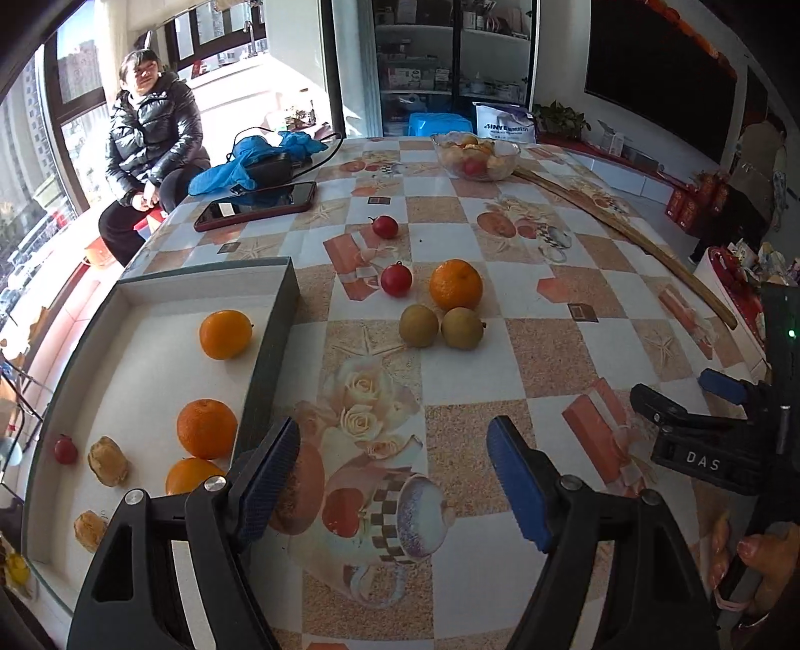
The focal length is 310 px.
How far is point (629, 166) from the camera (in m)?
1.41
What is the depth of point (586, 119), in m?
1.40
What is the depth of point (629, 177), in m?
1.48
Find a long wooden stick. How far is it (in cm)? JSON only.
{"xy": [579, 199], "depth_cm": 33.1}
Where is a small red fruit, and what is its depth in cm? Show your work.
Position in the image: (395, 278)
Edges: (385, 268), (407, 291)
Span in the image = √((407 − 385)² + (291 − 268)²) = 32 px
True span ≈ 2.3 cm
Depth = focal length × true span / span in the image = 310 × 2.3 / 32 = 22.3 cm
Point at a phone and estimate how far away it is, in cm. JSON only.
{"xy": [284, 199], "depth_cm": 33.0}
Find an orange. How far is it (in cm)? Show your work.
Position in the image: (456, 285)
Edges: (429, 286), (482, 282)
Span in the image = √((482 − 429)² + (286 − 282)²) = 53 px
True span ≈ 3.6 cm
Depth = focal length × true span / span in the image = 310 × 3.6 / 53 = 21.1 cm
